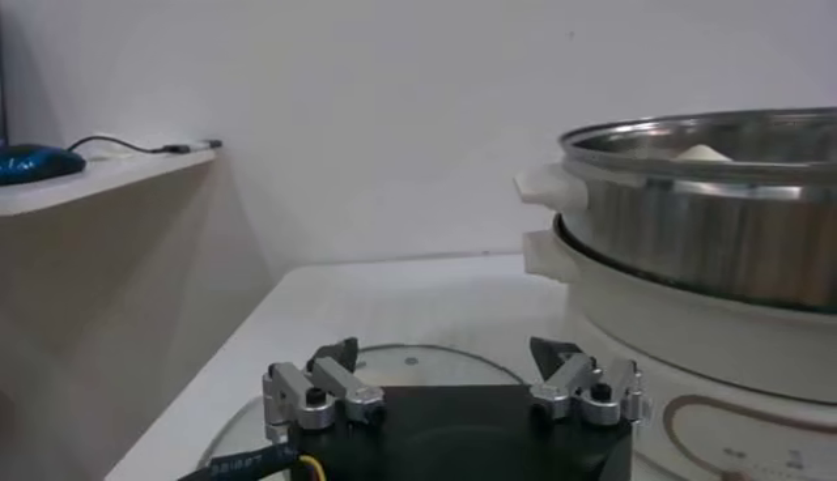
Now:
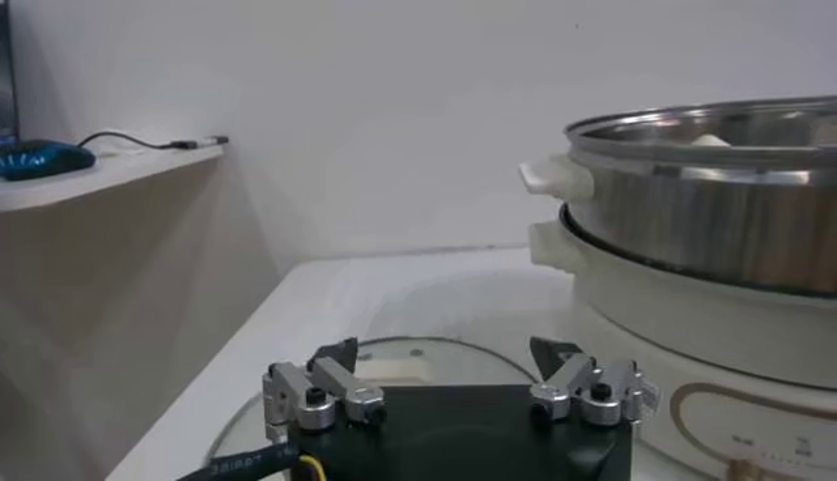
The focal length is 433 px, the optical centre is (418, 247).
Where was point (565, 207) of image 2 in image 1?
[559, 217]
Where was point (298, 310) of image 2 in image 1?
[291, 316]
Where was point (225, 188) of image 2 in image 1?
[218, 193]
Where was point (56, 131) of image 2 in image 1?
[46, 135]
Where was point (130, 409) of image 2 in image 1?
[120, 415]
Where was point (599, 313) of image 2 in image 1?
[593, 323]
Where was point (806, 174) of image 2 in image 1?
[797, 190]
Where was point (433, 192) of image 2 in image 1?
[427, 198]
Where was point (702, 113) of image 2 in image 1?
[695, 122]
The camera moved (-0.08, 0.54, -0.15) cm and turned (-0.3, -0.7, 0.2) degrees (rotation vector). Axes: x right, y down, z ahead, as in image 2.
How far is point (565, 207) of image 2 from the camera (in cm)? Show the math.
Match in image 1: (559, 217)
Lens distortion: small
Without the rotation = (559, 217) rotated by (0.3, 0.7, -0.2) degrees = (565, 214)
Disparity in y = 214 - 207 = 7 px, too small to triangulate
Depth ≈ 36.7 cm
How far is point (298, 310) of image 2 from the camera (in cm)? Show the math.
Match in image 1: (291, 316)
Lens distortion: small
Without the rotation = (291, 316) rotated by (0.3, 0.7, -0.2) degrees = (297, 314)
Disparity in y = 314 - 310 = 4 px, too small to triangulate
Depth ≈ 59.1 cm
